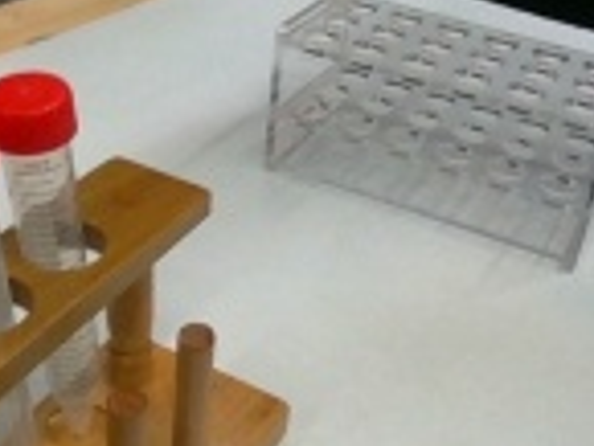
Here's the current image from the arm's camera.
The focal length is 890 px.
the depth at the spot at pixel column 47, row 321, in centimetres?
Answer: 20.9 cm
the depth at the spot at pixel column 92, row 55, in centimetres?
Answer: 52.8 cm
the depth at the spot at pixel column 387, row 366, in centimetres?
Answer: 33.3 cm
